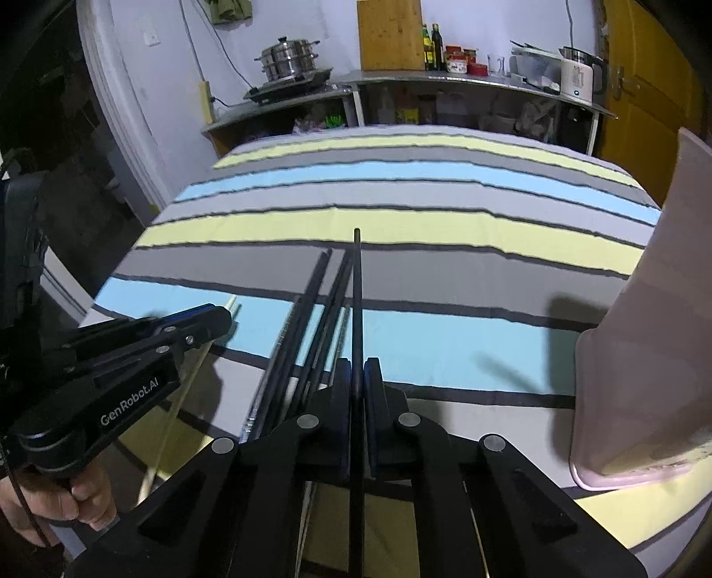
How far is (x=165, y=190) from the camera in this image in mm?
954

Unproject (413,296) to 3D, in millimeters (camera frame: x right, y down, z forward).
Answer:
(37, -1, 169)

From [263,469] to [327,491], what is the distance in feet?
0.23

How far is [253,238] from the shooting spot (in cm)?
23.9

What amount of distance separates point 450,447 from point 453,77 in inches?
46.03

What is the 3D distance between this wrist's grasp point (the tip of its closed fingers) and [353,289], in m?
0.05

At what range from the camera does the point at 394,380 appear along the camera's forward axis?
138 mm

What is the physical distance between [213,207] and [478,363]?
33.3cm

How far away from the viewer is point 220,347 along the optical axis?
0.558ft

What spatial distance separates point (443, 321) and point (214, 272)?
19.2 cm

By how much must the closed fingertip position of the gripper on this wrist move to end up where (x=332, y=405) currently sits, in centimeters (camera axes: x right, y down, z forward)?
(-0.8, -0.1, -4.3)

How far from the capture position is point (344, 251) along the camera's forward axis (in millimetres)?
205

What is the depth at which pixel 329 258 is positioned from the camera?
20.3 centimetres

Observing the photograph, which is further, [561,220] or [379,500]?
[561,220]

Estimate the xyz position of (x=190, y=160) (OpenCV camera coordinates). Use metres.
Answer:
(-0.766, -0.647, 0.996)

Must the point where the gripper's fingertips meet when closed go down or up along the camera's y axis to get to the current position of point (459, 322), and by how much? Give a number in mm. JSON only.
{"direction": "up", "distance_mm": 22}

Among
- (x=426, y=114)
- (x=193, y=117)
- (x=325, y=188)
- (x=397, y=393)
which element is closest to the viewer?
(x=397, y=393)

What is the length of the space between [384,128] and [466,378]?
40.6 centimetres

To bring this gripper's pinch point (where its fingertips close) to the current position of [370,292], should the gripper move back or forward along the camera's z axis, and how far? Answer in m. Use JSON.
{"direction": "forward", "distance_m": 0.047}

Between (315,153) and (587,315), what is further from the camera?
(315,153)

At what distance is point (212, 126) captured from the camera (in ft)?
3.22

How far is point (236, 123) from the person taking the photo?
110.4 cm

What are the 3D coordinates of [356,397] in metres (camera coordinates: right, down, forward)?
(0.001, 0.041, 0.108)

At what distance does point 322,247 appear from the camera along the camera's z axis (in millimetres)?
212

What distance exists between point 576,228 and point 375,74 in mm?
1113

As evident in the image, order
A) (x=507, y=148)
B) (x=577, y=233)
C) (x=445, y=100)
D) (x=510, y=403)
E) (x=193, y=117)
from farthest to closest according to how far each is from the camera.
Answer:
(x=445, y=100) > (x=193, y=117) > (x=507, y=148) > (x=577, y=233) > (x=510, y=403)

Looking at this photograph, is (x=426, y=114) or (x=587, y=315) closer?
(x=587, y=315)
